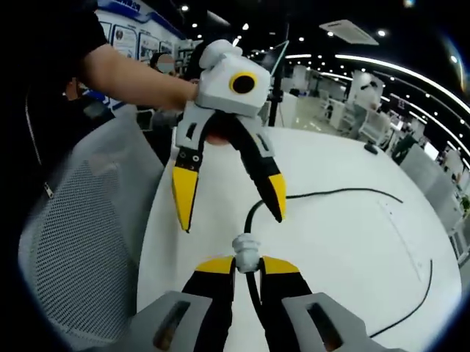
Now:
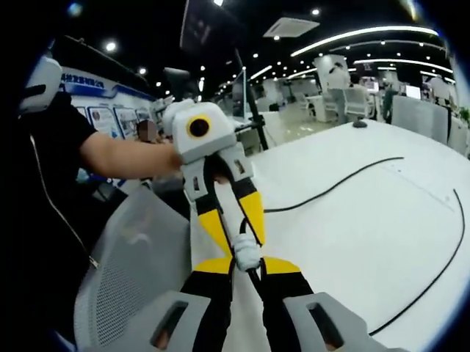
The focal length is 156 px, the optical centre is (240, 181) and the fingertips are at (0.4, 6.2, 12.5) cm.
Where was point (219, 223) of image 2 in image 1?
[193, 191]
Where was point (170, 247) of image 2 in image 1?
[137, 189]
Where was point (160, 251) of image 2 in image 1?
[126, 189]
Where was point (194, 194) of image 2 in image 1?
[183, 141]
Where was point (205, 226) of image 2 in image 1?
[174, 183]
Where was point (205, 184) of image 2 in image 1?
[200, 137]
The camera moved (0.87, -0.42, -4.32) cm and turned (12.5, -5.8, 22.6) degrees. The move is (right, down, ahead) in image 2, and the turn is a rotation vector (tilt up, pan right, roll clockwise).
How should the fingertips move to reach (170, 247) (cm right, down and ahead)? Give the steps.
In image 1: (137, 189)
Lens distortion: too large to triangulate
Estimated depth ≈ 29.0 cm
Right of the camera ≈ -15.0 cm
Down from the camera ≈ 14.2 cm
From the fingertips = (right, down, depth) − fingertips = (-15.0, 14.2, 29.0) − (0.4, 6.2, 12.5) = (-15.4, 8.0, 16.5) cm
Would the fingertips close on that exact spot? no
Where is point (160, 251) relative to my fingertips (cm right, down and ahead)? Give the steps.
In image 1: (126, 189)
Lens distortion: too large to triangulate
Estimated depth ≈ 25.9 cm
Right of the camera ≈ -15.9 cm
Down from the camera ≈ 13.9 cm
From the fingertips = (right, down, depth) − fingertips = (-15.9, 13.9, 25.9) − (0.4, 6.2, 12.5) = (-16.3, 7.7, 13.4) cm
Would the fingertips close on that exact spot? no
